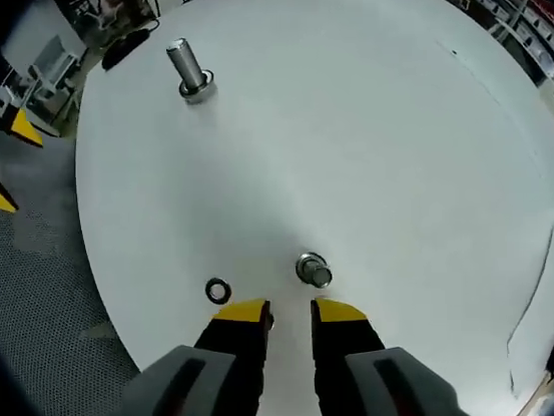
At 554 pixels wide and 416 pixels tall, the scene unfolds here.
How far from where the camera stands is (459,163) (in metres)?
0.143

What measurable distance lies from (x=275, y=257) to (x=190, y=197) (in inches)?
3.12

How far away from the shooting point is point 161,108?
18.3 centimetres

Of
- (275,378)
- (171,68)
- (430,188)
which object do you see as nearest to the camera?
(275,378)

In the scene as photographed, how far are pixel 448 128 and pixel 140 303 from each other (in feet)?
1.089

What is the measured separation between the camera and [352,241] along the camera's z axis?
0.138 metres

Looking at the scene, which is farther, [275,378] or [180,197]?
[180,197]

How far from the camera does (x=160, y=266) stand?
0.474ft

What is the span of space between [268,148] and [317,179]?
4.4 cm

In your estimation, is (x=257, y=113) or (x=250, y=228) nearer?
(x=250, y=228)

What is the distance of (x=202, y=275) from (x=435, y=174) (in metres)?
0.203

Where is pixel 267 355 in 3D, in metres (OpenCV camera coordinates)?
(-0.007, 0.104, 0.124)

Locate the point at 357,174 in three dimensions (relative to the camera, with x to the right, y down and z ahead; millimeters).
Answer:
(59, -25, 148)

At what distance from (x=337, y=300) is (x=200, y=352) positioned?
10.0cm

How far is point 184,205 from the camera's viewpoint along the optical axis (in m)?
0.154

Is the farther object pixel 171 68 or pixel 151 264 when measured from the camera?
pixel 171 68

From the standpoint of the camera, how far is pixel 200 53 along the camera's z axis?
7.95 inches

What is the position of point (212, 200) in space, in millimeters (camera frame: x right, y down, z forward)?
(-48, -5, 153)

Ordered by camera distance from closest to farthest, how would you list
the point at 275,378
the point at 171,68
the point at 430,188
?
the point at 275,378 → the point at 430,188 → the point at 171,68

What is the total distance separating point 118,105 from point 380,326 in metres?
0.369

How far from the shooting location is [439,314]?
0.382 feet

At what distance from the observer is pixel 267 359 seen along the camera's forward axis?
0.123 m

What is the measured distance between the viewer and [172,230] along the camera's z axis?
0.150 metres
